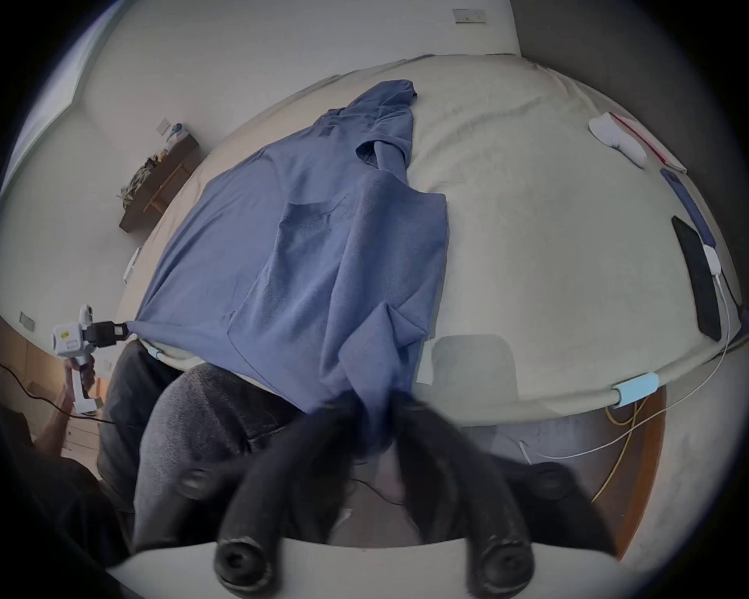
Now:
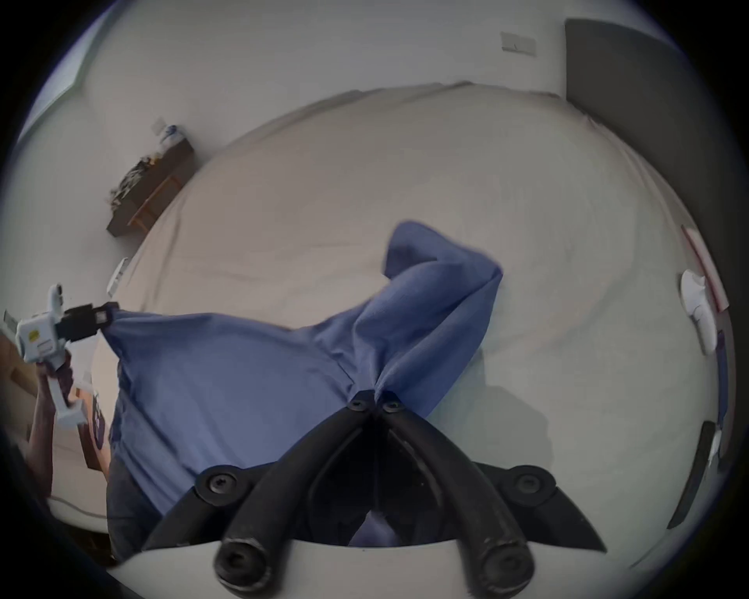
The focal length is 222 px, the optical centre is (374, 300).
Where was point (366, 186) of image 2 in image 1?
hidden
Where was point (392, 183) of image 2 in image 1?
hidden
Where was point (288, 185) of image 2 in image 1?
[284, 130]
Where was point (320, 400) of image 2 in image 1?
[299, 180]
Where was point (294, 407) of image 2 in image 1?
[284, 191]
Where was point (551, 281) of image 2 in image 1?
[438, 120]
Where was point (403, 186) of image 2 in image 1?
hidden
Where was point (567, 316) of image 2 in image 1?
[448, 128]
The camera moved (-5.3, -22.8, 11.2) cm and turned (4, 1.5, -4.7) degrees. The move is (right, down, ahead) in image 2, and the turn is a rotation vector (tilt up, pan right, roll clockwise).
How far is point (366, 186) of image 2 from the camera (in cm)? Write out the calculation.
Match in image 1: hidden, so can't triangulate
Estimated depth ≈ 29.6 cm
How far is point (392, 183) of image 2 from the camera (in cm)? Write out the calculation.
Match in image 1: hidden, so can't triangulate
Estimated depth ≈ 28.5 cm
